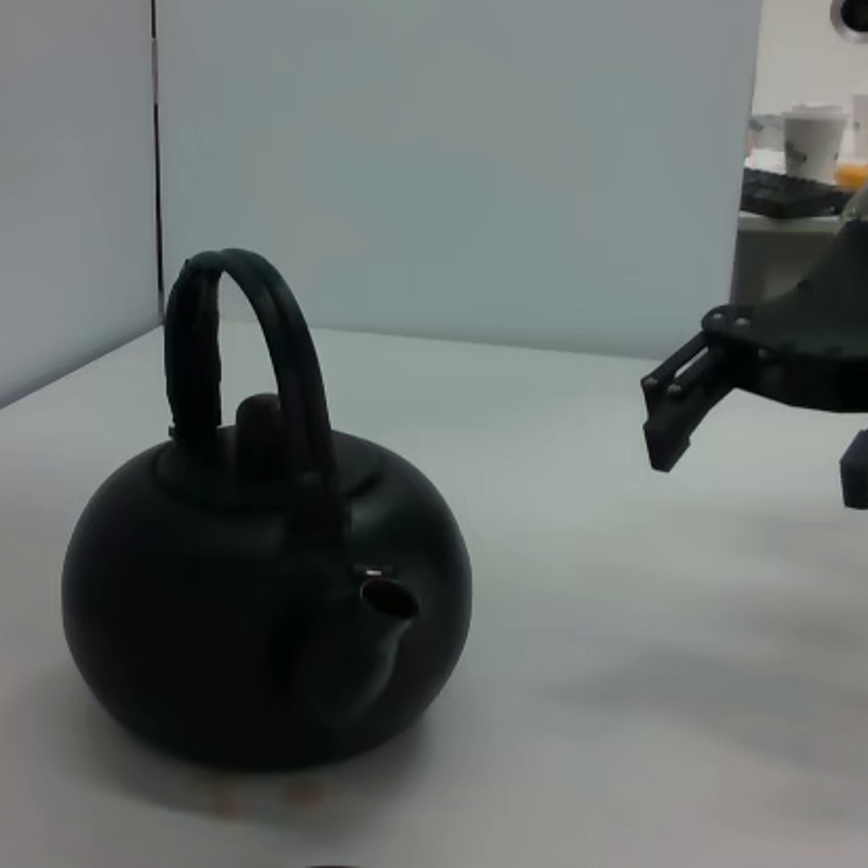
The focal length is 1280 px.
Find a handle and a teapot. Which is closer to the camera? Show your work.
Handle: pixel (192, 300), depth ≈ 41.0 cm
Teapot: pixel (268, 578), depth ≈ 36.3 cm
Comparison: 36.3 < 41.0
Answer: teapot
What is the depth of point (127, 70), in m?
0.878
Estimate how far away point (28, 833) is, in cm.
37.3
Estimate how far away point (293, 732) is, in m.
0.377
